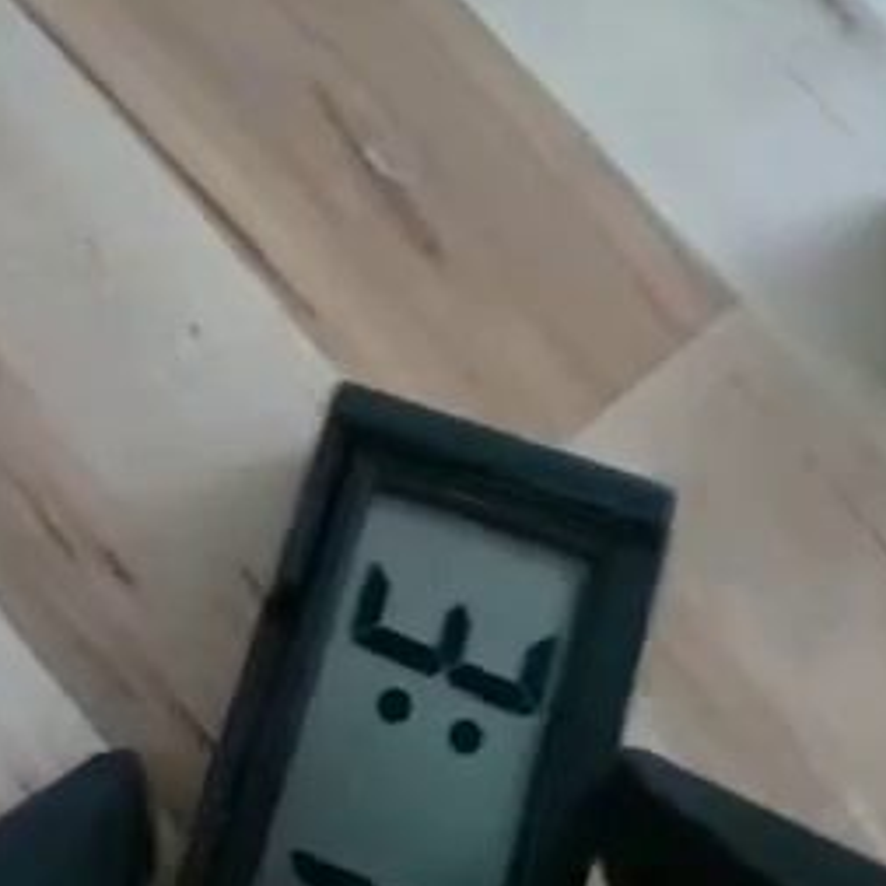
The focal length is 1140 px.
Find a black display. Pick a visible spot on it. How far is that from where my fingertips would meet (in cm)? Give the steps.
Where the fingertips would meet: at (393, 793), depth ≈ 10.9 cm
Black display: at (418, 793), depth ≈ 9.3 cm
Forward = object depth - fingertip depth = 9.3 - 10.9 = -1.6 cm
Right of the fingertips ≈ 0.0 cm
Down from the fingertips ≈ -0.3 cm
Straight-line distance = √(forward² + right² + down²) = √((-1.6)² + 0.0² + (-0.3)²) = 1.6 cm
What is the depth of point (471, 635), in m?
0.096
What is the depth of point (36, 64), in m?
0.114
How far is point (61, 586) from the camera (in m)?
0.104
